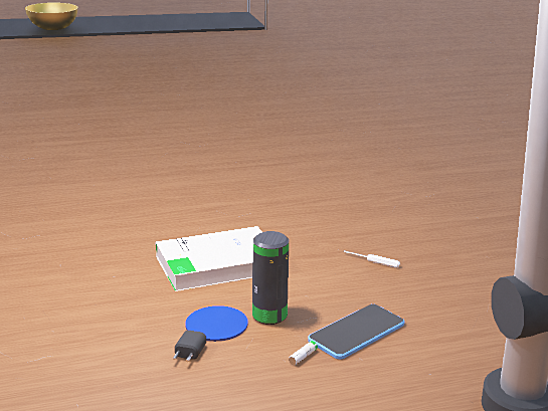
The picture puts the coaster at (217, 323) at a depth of 1.3 metres.
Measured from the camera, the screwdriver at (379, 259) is 1.5 metres away.
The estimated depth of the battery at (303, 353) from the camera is 1.2 metres.
